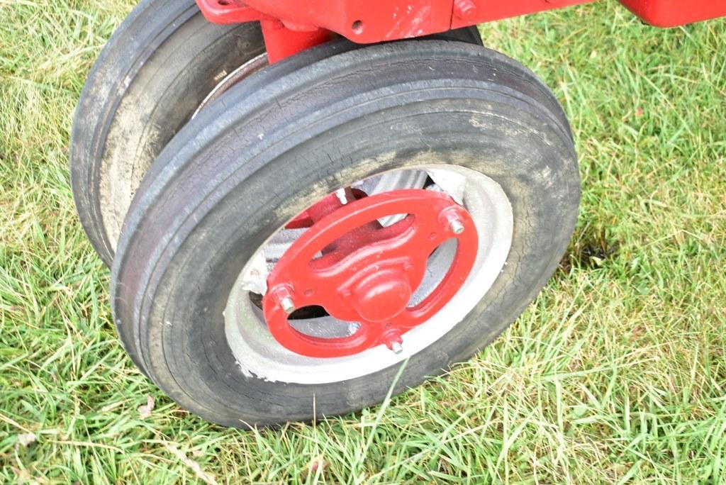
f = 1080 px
Query: i need the depth for the tire sidewall at <296, 188>
Result: approximately 4.4 feet
Query: Work out which of the wheel center cap at <368, 269> and the spot at <661, 220> is closer to the camera.
Result: the wheel center cap at <368, 269>
Query: Checking: how far is the silver wheel rim at <414, 340> from my camera right now?
Result: approximately 5.5 feet
Query: Determine the distance from the spot at <661, 220> to the tractor front wheel at <344, 243>.
Result: approximately 2.5 feet
Query: Range to the tractor front wheel at <344, 243>?
Result: approximately 5.0 feet
Query: Compared with the spot at <418, 24>, is the spot at <149, 124> farther from the camera?
Result: yes
